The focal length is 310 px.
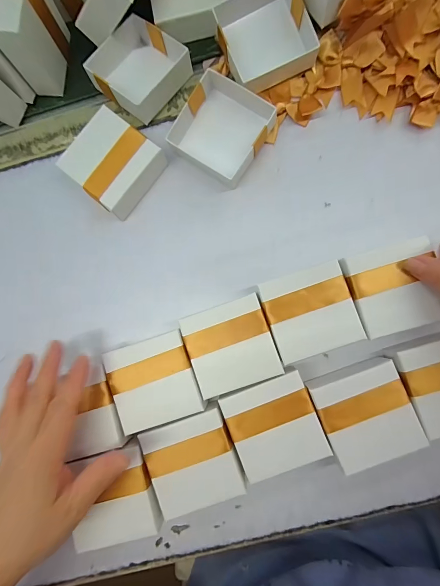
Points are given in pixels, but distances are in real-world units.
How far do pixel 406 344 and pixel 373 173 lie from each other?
0.510ft

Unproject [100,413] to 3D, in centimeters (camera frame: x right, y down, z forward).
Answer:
(-9.9, 10.0, 25.3)

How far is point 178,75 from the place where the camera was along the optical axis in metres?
0.284

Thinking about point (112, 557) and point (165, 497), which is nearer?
point (165, 497)

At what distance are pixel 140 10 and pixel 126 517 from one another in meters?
0.442

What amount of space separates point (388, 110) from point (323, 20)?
3.62 inches

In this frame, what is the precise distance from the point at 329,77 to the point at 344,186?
9.9 cm

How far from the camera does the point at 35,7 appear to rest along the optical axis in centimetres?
25.8

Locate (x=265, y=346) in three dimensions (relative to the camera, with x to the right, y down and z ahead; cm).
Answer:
(3.7, 4.4, 25.1)

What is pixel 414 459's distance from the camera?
261 mm

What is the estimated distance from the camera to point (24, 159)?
0.999 feet

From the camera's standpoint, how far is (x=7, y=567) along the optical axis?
190mm

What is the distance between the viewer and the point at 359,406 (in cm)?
24.3

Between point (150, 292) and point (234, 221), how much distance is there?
105 mm

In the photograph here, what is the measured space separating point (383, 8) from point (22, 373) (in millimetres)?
404

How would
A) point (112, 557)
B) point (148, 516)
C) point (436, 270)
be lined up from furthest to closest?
point (112, 557) > point (148, 516) > point (436, 270)

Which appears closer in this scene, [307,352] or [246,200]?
[307,352]

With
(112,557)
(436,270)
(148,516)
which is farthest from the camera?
(112,557)

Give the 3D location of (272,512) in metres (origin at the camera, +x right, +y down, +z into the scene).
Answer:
(0.045, 0.190, 0.265)

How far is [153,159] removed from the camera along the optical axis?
0.269m

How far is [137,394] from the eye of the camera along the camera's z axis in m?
0.256

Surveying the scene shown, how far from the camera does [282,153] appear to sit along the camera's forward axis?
11.23 inches
